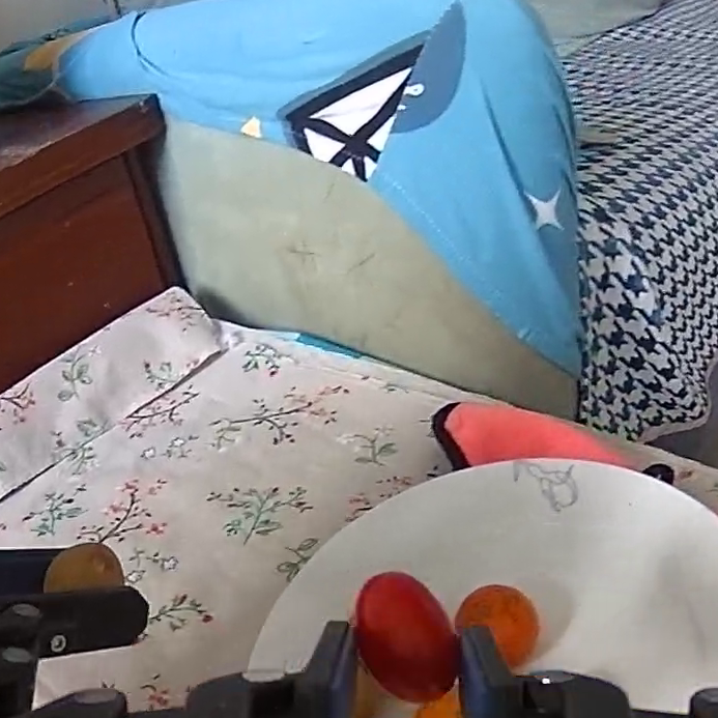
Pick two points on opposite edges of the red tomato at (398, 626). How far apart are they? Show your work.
Actual size ≈ 2.6 cm
Opposite edges: (374, 576), (433, 698)
Apparent size = sqrt((433 - 374)^2 + (698 - 576)^2) = 136 px
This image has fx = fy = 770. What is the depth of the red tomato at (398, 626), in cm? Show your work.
Depth = focal length * actual size / apparent size = 770 * 2.6 / 136 = 14.7 cm
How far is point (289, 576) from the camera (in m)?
0.35
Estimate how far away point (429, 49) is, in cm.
33.8
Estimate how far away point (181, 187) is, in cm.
52.3
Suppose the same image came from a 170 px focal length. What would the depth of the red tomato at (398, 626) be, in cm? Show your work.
Depth = focal length * actual size / apparent size = 170 * 2.6 / 136 = 3.2 cm
